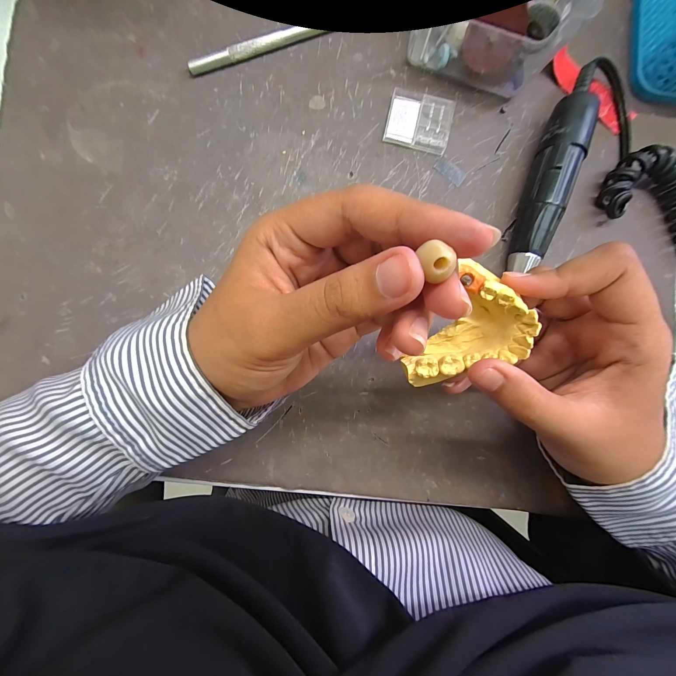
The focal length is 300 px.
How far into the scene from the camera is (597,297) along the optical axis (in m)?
0.13

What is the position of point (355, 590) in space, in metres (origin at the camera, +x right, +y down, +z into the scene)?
(0.009, 0.128, 0.152)

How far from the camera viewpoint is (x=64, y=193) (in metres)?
0.20

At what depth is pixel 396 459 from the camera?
0.21 metres

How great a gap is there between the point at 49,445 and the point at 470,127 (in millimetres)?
310

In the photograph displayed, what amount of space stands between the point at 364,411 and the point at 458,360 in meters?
0.09

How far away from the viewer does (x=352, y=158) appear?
0.21 m

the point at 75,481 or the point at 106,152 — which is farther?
the point at 106,152

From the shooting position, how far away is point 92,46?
20.6cm

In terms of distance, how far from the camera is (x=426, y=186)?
212 mm

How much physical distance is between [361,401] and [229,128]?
0.695ft

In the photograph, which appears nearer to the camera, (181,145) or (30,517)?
(30,517)

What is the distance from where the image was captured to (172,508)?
178 millimetres

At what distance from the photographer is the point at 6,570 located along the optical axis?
143 mm

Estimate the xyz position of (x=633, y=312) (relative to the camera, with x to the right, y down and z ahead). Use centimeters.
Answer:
(12.0, -1.0, 12.1)

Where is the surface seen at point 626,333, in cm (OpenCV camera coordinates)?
(12.0, -0.2, 12.4)

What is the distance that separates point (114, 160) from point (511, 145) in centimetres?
27.9

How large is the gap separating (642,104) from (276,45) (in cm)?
26.6

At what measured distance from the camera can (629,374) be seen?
0.417 feet

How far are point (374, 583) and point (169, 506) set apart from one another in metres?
0.12

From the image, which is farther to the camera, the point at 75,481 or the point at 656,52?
the point at 656,52
